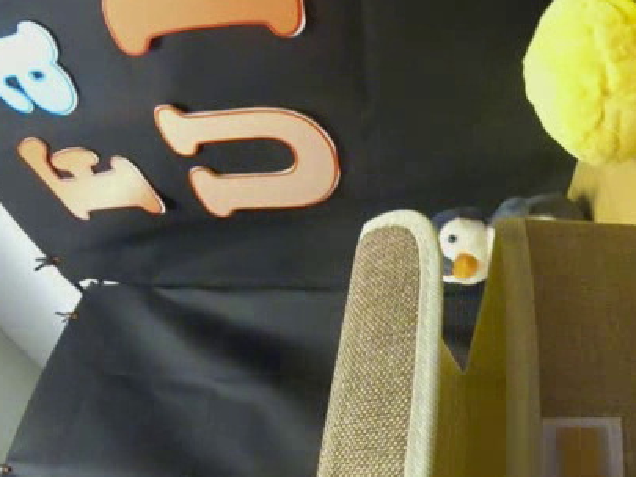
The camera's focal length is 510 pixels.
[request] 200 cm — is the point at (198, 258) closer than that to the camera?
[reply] yes
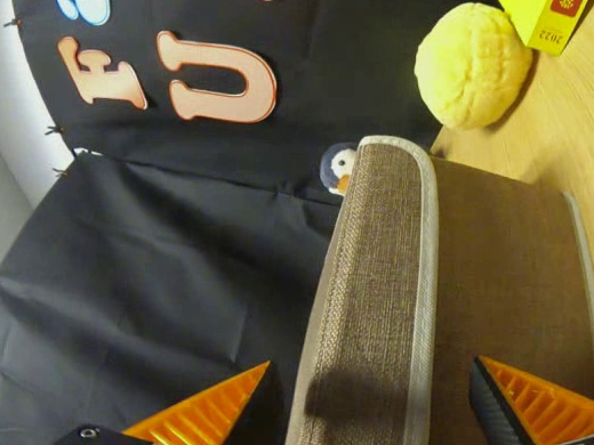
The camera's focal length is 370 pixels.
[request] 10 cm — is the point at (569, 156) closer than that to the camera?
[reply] no
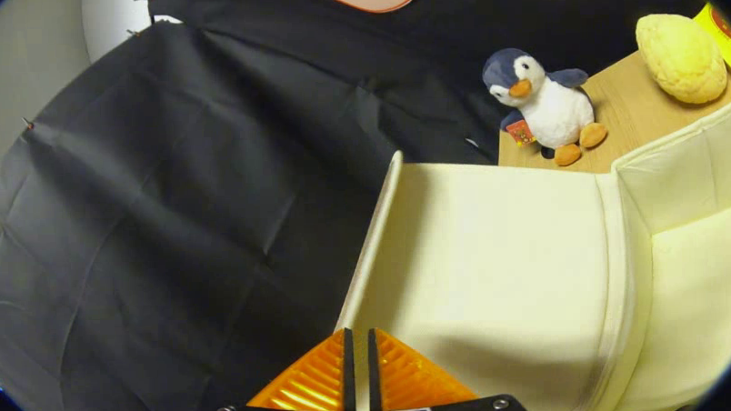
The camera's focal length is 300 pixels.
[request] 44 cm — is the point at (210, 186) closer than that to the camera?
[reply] no
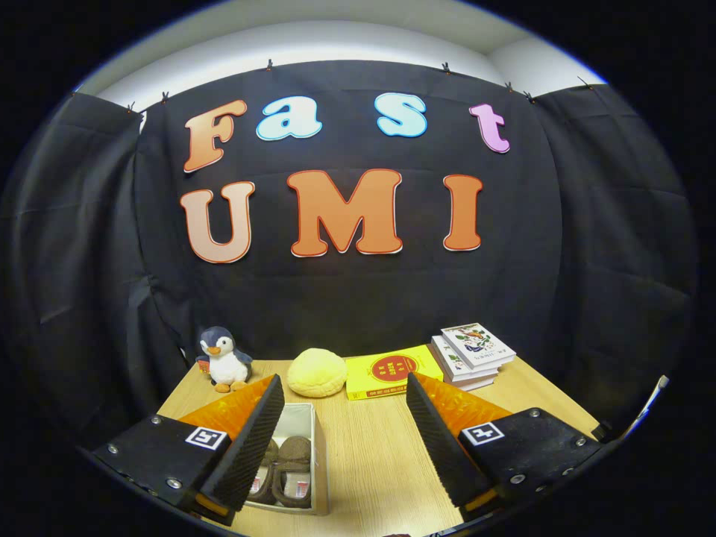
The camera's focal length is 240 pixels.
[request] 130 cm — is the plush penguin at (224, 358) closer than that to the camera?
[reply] yes
